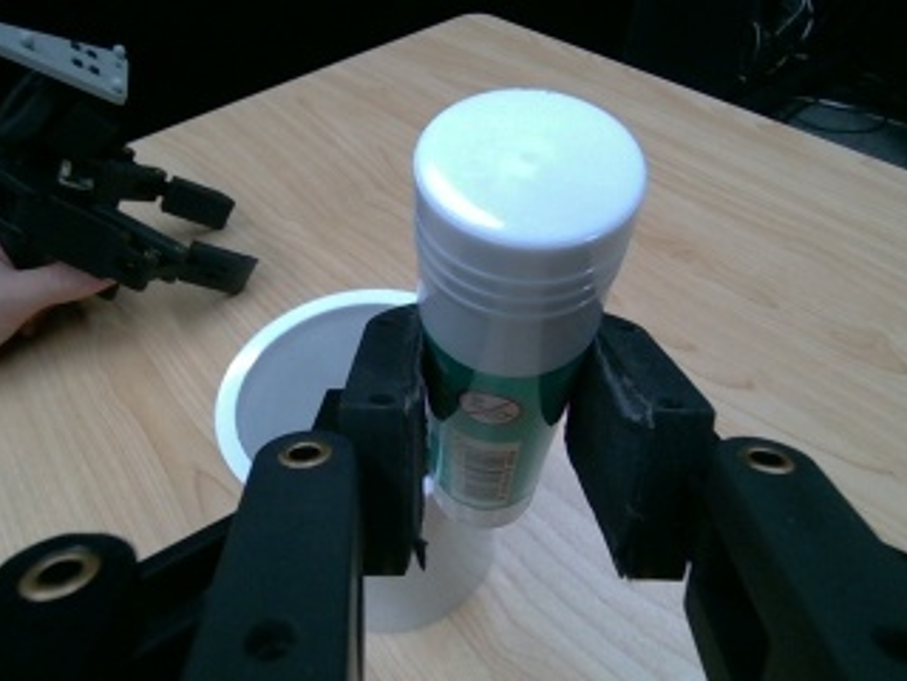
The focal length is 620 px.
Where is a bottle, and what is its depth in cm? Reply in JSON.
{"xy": [517, 327], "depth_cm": 7.6}
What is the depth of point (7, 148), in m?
0.28
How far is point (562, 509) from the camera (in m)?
0.26
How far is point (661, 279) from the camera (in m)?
0.35
